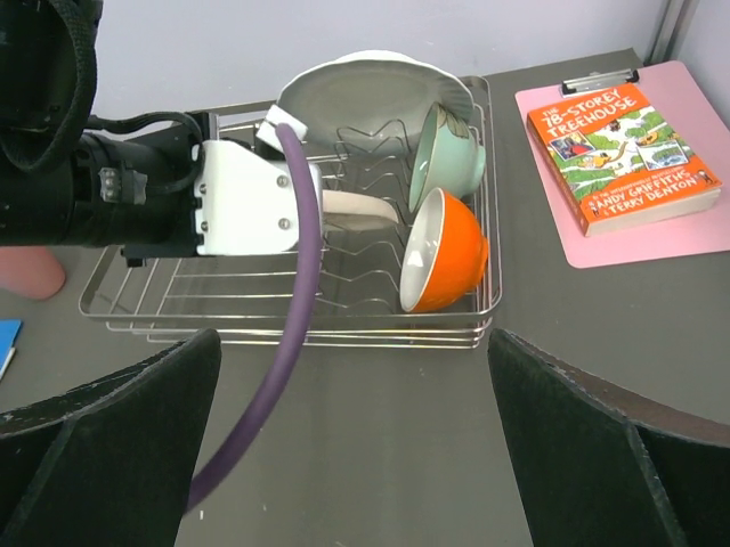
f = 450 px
(1) Tell me the distance between the camera and the orange bowl seen at (451, 251). I need it in mm. Format: JSON
Solution: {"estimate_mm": 358}
(2) depth of pixel (459, 149)
I need it in mm. Format: JSON
Solution: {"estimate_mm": 415}
(3) What's the distance from my viewpoint to the mint-green bowl seen at (447, 154)? I need it in mm. Format: JSON
Solution: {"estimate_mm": 413}
